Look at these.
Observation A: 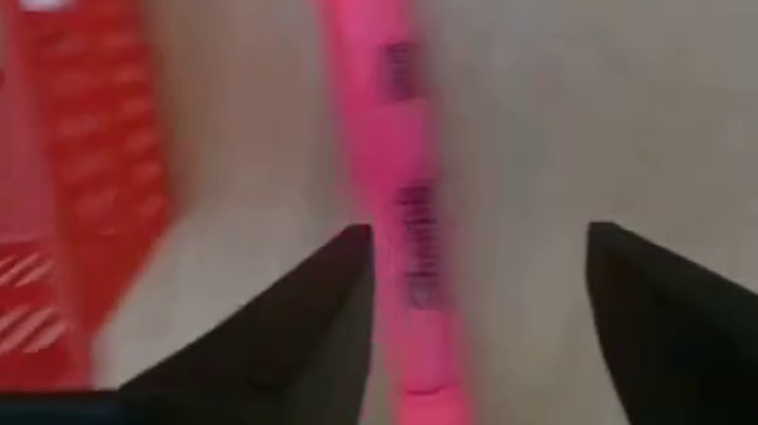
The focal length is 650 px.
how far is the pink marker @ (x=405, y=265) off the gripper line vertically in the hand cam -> 0.021 metres down.
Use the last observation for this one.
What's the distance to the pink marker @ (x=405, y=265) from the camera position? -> Around 0.142 metres.
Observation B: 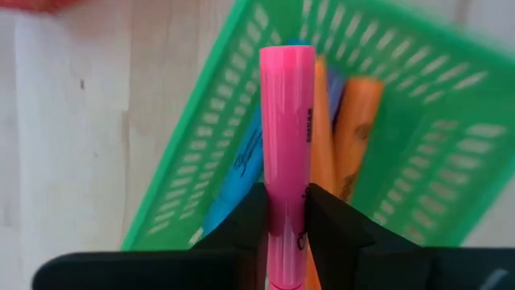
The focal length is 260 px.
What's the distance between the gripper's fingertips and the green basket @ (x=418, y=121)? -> Around 0.089 metres.
